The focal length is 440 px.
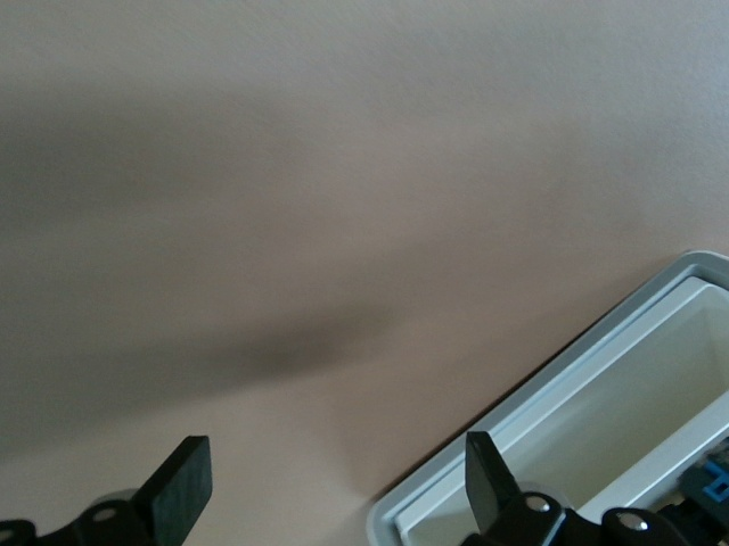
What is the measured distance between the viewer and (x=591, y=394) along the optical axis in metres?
0.28

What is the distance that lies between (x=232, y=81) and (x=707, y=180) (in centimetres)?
27.6

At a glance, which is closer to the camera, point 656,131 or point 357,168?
point 357,168

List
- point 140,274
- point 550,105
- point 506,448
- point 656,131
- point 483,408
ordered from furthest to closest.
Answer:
point 483,408 > point 506,448 > point 656,131 > point 550,105 > point 140,274

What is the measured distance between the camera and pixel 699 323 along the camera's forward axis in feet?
0.94

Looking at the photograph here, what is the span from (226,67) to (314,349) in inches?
5.38

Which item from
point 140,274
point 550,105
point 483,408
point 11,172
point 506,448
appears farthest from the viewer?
point 483,408

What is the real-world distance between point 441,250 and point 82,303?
0.540ft

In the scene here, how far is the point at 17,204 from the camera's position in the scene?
15.8cm

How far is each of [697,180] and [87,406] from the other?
1.161 feet

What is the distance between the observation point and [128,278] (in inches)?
7.20

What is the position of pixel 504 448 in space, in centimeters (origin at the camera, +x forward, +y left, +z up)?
(27.5, -8.5, -10.7)

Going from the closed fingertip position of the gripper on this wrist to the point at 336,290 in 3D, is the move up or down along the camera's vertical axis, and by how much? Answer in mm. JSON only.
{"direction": "up", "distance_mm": 56}

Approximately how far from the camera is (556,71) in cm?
20.2

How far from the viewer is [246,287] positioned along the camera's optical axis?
20.2 centimetres

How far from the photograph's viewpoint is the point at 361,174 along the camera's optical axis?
195mm

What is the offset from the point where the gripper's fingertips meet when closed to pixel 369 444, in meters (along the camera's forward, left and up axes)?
(0.114, -0.011, -0.043)

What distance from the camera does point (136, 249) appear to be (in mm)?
179

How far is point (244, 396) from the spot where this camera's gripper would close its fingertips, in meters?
0.09

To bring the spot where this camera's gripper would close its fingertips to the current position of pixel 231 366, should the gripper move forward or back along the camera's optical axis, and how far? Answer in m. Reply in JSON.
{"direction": "forward", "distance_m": 0.055}

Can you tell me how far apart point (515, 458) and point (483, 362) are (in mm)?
72

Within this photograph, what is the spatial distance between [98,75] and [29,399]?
14.3 cm

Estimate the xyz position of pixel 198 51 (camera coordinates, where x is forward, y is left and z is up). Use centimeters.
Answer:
(15.5, 6.0, 8.0)

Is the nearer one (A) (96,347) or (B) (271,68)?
(B) (271,68)

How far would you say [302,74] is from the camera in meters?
0.17

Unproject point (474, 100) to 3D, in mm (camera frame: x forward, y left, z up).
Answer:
(196, -47, 79)
